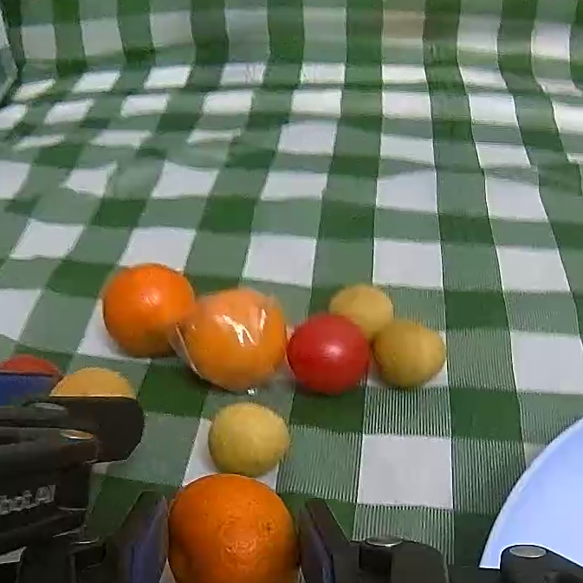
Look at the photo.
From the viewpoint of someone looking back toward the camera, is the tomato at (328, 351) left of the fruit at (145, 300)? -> yes
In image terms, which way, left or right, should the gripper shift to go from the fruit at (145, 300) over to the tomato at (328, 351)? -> right
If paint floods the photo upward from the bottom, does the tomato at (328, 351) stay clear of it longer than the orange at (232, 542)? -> yes
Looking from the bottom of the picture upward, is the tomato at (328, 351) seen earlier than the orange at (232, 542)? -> no
